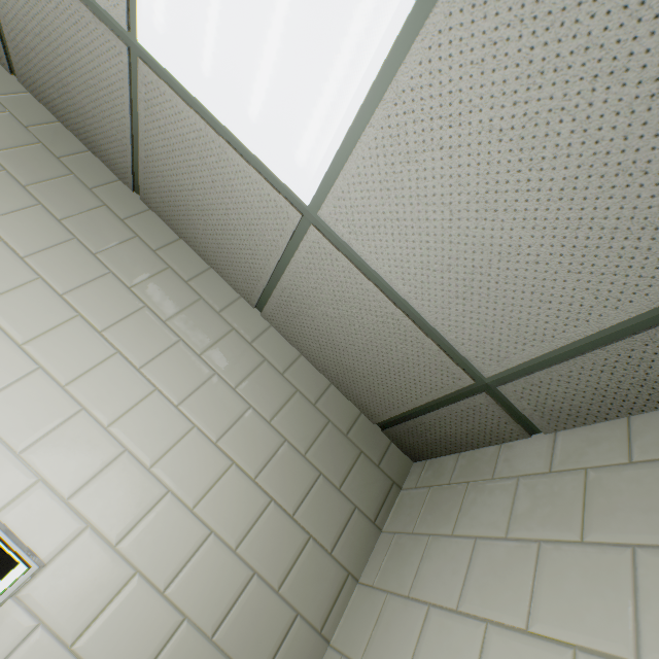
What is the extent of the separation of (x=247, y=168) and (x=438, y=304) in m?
0.96

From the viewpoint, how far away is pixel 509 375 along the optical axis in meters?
1.28

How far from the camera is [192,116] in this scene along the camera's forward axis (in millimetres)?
1389

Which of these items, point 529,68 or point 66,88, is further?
point 66,88

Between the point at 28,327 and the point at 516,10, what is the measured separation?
1977 millimetres

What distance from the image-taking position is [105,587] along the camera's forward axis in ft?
3.86

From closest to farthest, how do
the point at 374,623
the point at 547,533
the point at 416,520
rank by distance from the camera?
the point at 547,533 < the point at 374,623 < the point at 416,520

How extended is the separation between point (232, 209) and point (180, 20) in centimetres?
67

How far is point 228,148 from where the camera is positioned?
138cm

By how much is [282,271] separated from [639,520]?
1.53 metres

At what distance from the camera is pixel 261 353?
1.86 metres

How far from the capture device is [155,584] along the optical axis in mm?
1237

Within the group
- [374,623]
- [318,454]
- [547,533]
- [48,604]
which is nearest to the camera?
[547,533]

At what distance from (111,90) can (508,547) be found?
98.7 inches

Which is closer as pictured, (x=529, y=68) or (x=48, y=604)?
(x=529, y=68)

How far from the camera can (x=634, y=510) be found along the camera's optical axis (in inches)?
34.6

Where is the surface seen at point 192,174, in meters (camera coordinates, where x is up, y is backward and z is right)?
(0.75, -1.59, -0.66)

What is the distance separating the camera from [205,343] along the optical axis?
174 cm

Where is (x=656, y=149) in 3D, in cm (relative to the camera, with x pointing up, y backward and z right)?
(39, -72, 72)

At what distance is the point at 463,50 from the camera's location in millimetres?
804

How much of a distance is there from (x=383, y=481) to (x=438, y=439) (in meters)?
0.40

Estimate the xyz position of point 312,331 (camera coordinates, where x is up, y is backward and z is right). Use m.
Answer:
(-0.01, -1.78, -0.09)

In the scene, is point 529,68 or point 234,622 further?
point 234,622
